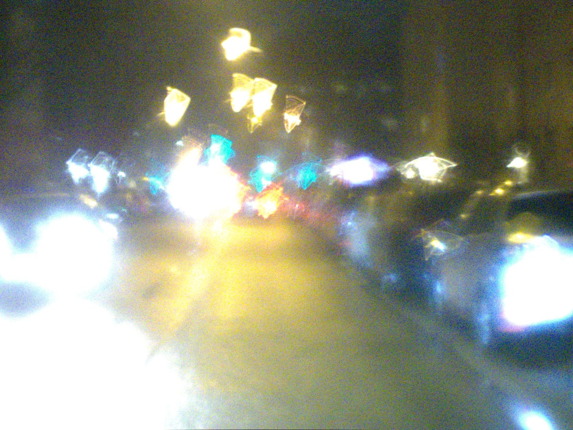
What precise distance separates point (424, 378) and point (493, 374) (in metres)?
0.75

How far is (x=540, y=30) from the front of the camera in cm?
5253

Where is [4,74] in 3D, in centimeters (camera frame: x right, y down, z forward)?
(-1148, -570, 4984)

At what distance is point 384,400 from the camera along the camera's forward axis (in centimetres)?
929

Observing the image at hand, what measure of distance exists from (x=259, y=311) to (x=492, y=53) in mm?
50392

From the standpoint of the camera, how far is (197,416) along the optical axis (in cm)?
827

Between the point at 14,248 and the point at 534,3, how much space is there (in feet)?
140

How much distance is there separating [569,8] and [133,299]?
32897 millimetres

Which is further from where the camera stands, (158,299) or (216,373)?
(158,299)

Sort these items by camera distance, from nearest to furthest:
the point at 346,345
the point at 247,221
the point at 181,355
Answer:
1. the point at 181,355
2. the point at 346,345
3. the point at 247,221

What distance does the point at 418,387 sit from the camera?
9.91 metres

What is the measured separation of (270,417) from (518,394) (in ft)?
7.42

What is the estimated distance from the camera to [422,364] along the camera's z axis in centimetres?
1099

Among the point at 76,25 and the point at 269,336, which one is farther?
the point at 76,25

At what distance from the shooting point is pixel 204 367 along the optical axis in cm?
1071

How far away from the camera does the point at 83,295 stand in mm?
17221

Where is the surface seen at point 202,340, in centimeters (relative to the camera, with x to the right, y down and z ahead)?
(-87, 129, 1267)

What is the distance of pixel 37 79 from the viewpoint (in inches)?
1987

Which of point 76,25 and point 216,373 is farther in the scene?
point 76,25

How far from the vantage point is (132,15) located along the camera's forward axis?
5098 cm

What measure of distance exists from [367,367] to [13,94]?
41.3 m

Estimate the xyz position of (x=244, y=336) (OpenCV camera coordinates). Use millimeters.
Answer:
(-447, 1281, 13047)

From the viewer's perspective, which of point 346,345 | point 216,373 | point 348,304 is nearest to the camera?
point 216,373
